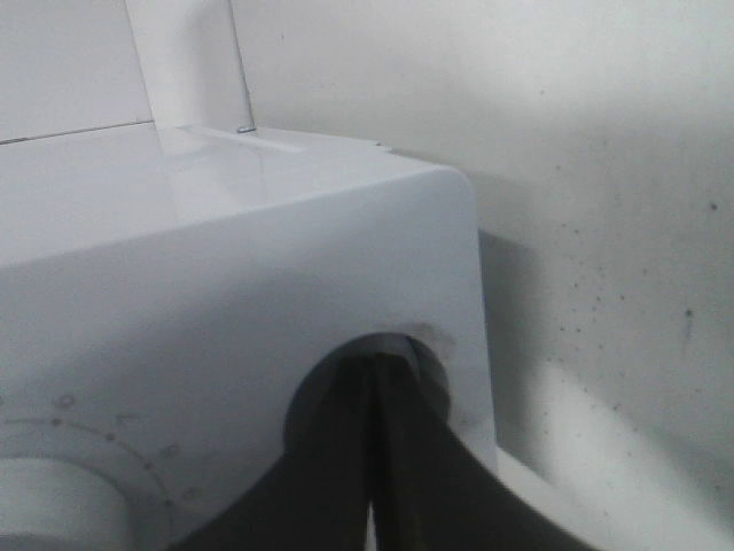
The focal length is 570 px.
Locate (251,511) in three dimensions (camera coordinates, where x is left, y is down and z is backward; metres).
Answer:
(0.013, 0.030, -0.067)

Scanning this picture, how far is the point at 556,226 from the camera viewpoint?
11.3 cm

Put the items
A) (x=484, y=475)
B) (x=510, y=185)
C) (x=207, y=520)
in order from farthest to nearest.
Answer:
(x=510, y=185) → (x=207, y=520) → (x=484, y=475)

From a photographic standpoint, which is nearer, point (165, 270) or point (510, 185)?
point (165, 270)

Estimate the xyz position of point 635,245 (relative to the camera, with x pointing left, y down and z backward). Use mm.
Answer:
(-44, -1, -95)

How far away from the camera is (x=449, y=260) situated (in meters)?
0.110

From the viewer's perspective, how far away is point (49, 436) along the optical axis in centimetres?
8.7

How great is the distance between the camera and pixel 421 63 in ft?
0.488

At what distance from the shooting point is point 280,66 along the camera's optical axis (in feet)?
0.876

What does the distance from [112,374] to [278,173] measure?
0.056 m

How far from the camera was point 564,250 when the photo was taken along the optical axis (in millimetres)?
112

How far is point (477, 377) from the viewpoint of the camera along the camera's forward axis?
0.391 ft

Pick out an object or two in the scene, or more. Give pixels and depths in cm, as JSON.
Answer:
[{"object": "wall", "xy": [596, 173], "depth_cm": 10.0}]

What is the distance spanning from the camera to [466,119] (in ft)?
0.441

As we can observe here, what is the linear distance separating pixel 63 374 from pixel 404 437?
0.170 ft

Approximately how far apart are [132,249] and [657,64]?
83mm
